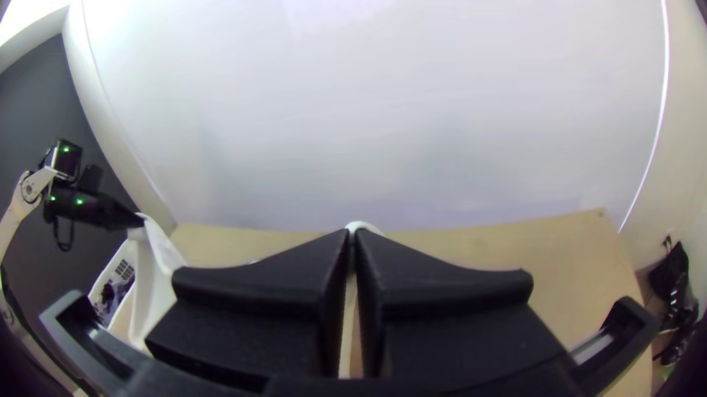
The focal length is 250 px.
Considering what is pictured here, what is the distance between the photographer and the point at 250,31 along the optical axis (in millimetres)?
432

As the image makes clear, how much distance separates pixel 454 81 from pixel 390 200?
31.5 cm

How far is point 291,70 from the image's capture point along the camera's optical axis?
47.0cm

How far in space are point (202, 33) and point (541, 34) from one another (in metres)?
0.702

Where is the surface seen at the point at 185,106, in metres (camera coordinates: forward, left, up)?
(0.589, 0.478, 0.178)

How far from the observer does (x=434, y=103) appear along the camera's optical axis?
17.43 inches

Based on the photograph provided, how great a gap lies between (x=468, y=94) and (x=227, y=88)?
0.524m

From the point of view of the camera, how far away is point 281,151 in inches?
23.57

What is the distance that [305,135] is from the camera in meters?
0.554

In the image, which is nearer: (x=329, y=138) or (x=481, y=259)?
(x=481, y=259)

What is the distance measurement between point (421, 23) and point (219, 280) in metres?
0.442

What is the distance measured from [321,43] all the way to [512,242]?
0.504 meters

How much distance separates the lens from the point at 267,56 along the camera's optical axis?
459 mm

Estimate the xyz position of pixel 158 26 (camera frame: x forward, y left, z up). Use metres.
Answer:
(0.446, 0.529, 0.387)

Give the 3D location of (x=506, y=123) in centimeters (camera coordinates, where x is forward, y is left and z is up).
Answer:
(42.2, -29.6, 8.8)

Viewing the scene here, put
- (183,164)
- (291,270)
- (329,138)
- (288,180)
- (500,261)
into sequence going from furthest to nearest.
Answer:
(183,164)
(288,180)
(329,138)
(500,261)
(291,270)

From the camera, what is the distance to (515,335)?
3.0 centimetres

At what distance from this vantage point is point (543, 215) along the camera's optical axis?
0.512 metres

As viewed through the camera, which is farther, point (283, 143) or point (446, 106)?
point (283, 143)

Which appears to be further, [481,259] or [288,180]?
[288,180]

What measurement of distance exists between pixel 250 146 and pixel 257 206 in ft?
0.748

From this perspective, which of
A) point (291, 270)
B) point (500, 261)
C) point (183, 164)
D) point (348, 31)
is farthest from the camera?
point (183, 164)

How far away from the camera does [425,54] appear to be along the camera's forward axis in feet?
1.294
